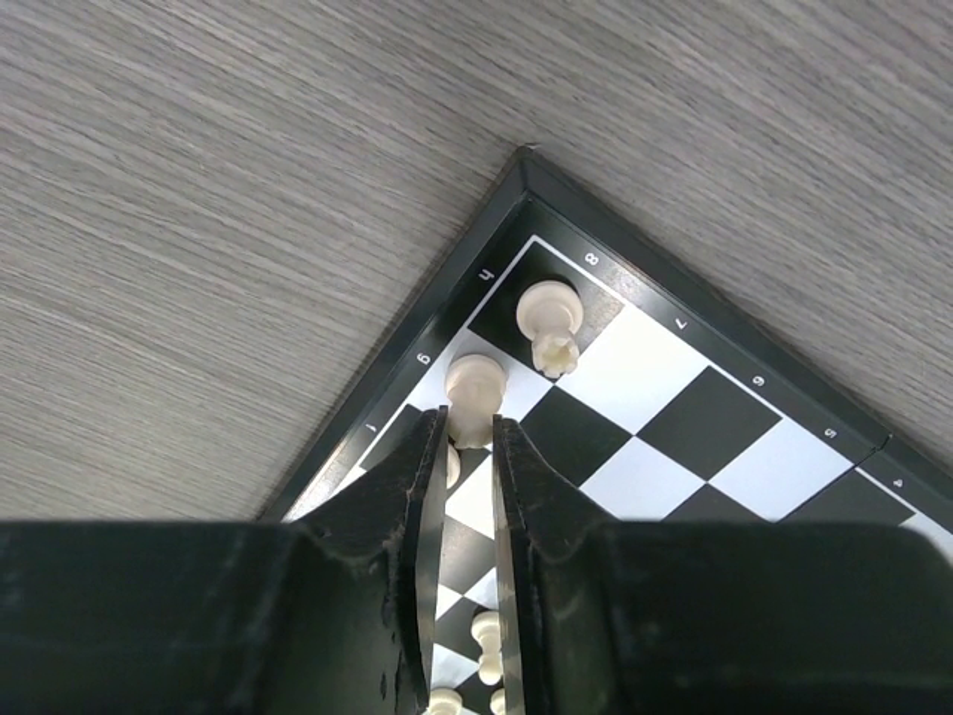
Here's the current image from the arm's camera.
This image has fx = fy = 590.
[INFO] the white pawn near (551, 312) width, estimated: 1.5 centimetres
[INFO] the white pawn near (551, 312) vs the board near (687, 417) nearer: the white pawn
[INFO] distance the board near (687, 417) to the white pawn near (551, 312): 5.9 centimetres
